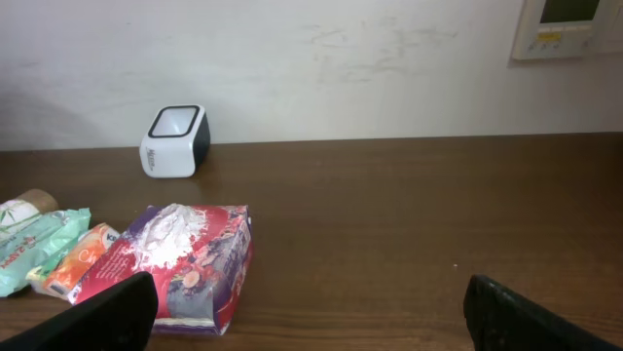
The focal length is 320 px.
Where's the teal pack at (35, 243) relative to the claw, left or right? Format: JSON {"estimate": "left"}
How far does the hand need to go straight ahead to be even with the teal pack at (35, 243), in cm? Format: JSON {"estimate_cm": 19.8}
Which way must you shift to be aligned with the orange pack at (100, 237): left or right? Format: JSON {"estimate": "left"}
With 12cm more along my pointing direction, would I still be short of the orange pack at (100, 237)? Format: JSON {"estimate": true}
